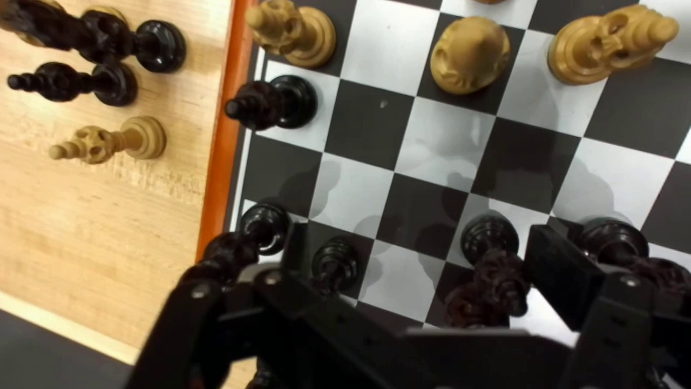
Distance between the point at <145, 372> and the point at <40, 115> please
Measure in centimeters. approx 27.8 centimeters
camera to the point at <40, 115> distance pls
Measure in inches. 10.9 inches or so.
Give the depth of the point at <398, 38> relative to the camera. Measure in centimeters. Around 19.3 centimeters.
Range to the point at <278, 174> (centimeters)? The point at <278, 174> sits about 22.5 centimeters away.
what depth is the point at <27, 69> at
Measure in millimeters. Roughly 270 millimeters.
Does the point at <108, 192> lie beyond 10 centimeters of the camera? yes
